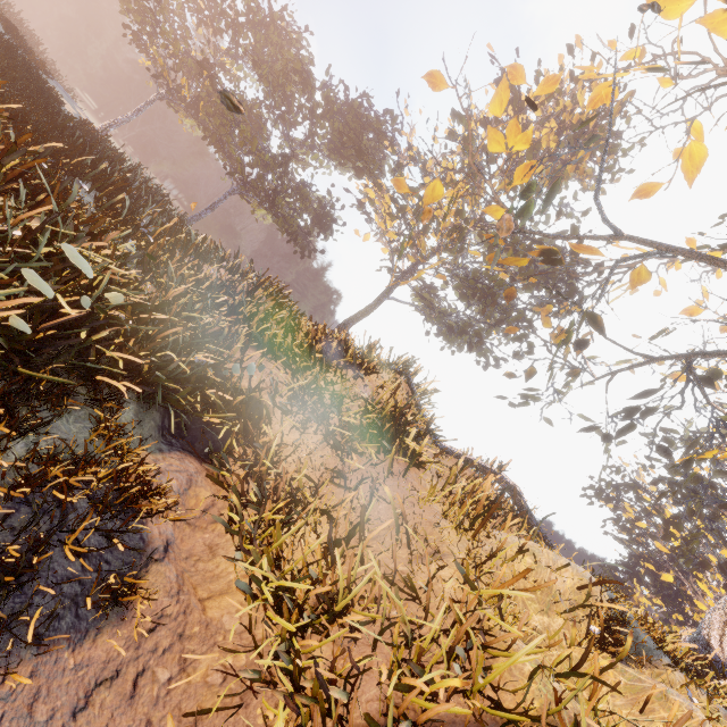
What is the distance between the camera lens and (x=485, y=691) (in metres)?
4.34

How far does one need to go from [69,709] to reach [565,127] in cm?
3576

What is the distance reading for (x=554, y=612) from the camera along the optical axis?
6.77 metres

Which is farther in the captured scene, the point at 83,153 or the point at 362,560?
the point at 83,153

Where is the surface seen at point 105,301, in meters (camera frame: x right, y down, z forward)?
(-4.21, -1.01, 5.92)

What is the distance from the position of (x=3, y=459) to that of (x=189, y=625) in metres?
2.82

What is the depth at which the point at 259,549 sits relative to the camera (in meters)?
5.58

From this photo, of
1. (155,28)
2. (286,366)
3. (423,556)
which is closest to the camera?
(423,556)

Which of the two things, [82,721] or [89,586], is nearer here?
[82,721]

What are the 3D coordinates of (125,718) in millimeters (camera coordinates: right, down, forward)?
(-2354, 3511, 3596)

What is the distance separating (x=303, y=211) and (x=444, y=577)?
31.7 meters

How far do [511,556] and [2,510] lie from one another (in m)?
7.96

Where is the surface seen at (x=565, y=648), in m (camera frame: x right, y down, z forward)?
(3.51, 4.95, 6.33)

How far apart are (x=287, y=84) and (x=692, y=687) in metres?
39.0

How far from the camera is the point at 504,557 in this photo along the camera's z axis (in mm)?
7312

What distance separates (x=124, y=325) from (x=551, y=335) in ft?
52.6

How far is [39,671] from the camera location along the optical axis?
3.22 metres

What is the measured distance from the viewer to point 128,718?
11.9 feet

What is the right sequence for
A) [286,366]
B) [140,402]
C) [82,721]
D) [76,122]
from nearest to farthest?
[82,721], [140,402], [286,366], [76,122]

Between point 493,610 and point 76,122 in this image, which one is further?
point 76,122

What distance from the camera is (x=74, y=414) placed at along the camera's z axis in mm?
5191

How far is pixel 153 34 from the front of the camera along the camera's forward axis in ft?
104

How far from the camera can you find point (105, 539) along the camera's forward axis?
425 centimetres
